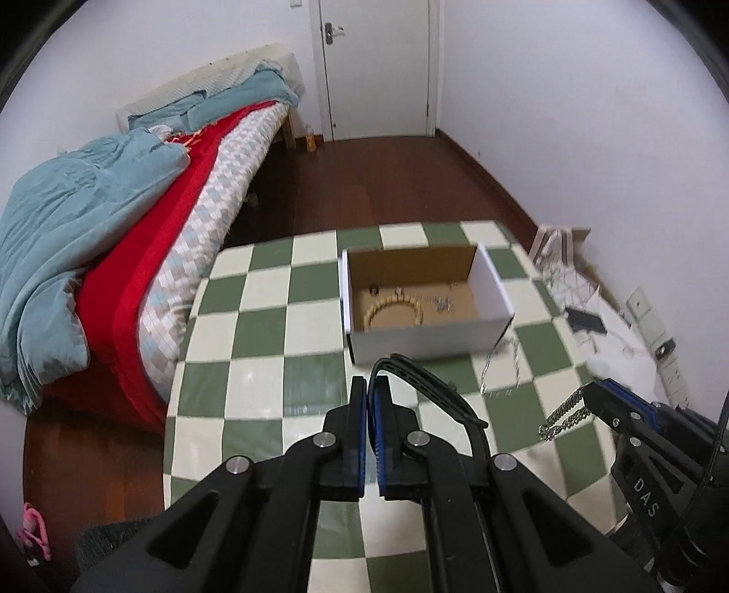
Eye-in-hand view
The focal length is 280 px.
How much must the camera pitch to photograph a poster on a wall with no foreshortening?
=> 50 deg
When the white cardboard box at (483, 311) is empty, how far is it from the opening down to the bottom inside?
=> 7.1 cm
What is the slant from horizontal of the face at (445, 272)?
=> 87 deg
